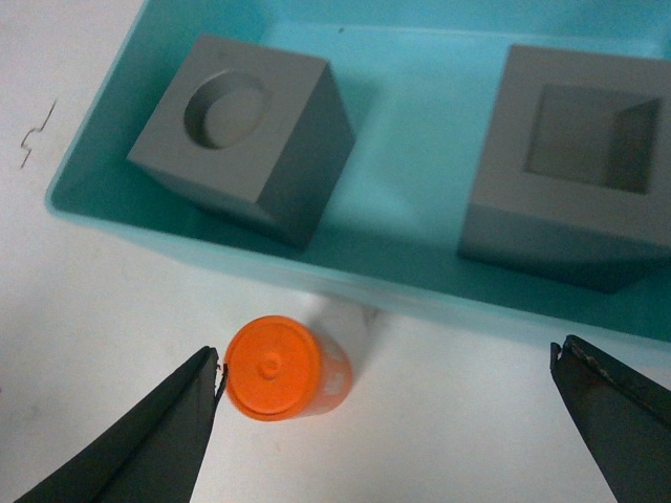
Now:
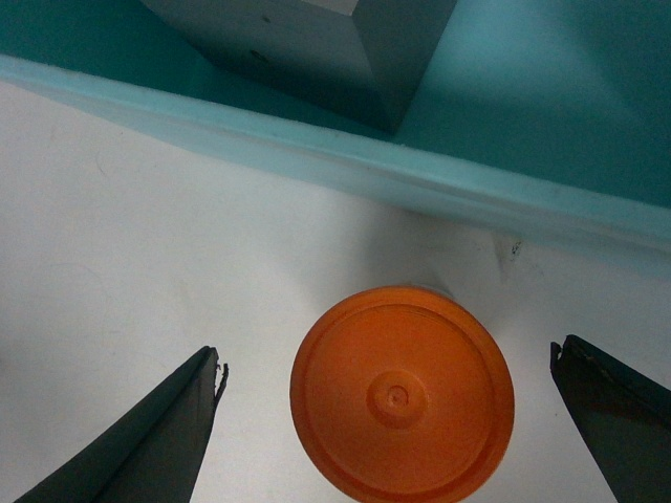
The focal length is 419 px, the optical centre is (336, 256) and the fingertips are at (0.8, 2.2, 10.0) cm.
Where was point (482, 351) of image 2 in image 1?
[307, 342]
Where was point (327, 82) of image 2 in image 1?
[261, 226]
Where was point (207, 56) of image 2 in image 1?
[202, 211]
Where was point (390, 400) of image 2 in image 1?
[267, 368]
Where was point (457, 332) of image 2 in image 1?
[298, 336]
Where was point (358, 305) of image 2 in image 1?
[256, 324]
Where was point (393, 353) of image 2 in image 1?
[270, 346]
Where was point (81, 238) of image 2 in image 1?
[106, 319]
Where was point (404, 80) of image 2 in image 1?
[302, 223]
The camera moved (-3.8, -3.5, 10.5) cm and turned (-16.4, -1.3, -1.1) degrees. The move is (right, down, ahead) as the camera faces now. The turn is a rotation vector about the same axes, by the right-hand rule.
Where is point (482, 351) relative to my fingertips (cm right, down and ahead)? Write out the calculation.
In image 1: (307, 342)
Lens distortion: small
Corrected for the turn = (307, 342) rotated by (16.4, 1.3, 1.1) degrees = (317, 220)
Shift in x = 317 - 482 = -165 px
Pixels from centre = 317 - 336 = -19 px
Depth = (focal length * move right - pixels from centre * move ahead) / shift = (419 * (-3.8) - (-19) * 10.5) / (-165) = (-1592.2 - (-199.5)) / (-165) = -1392.7 / (-165) = 8.4 cm
Right of the camera = (x - centre x) * depth / focal length = (482 - 336) * 8.4 / 419 = 2.9 cm
Down from the camera = (y - centre y) * depth / focal length = (351 - 256) * 8.4 / 419 = 1.9 cm
From the fingertips = (right, down, depth) - fingertips = (2.9, 1.9, 8.4) - (0.8, 2.2, 10.0) = (2.1, -0.3, -1.6) cm
Between the fingers? maybe
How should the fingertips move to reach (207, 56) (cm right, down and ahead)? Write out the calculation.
In image 1: (202, 211)
Lens distortion: small, but the point shifts too little to triangulate reliably
Depth by eye: about 16.6 cm
Right of the camera = (x - centre x) * depth / focal length = (207 - 336) * 16.6 / 419 = -5.1 cm
Down from the camera = (y - centre y) * depth / focal length = (56 - 256) * 16.6 / 419 = -7.9 cm
From the fingertips = (right, down, depth) - fingertips = (-5.1, -7.9, 16.6) - (0.8, 2.2, 10.0) = (-5.9, -10.1, 6.6) cm
Between the fingers? no
